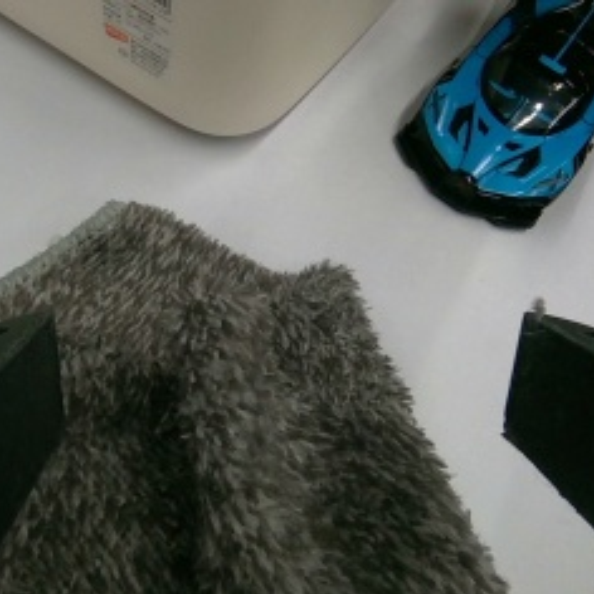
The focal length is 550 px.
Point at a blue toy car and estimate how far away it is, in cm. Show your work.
Location: (494, 142)
Edge pixels: (470, 49), (592, 134)
Size in pixels = √((592 − 470)² + (134 − 49)²) = 149 px
Physical size ≈ 6.2 cm
Depth = focal length × physical size / size in pixels = 550 × 6.2 / 149 = 22.9 cm
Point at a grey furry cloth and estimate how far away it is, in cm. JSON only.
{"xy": [242, 484], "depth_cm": 9.8}
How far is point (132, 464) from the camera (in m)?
0.12
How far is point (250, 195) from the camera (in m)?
0.21
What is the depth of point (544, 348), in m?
0.09
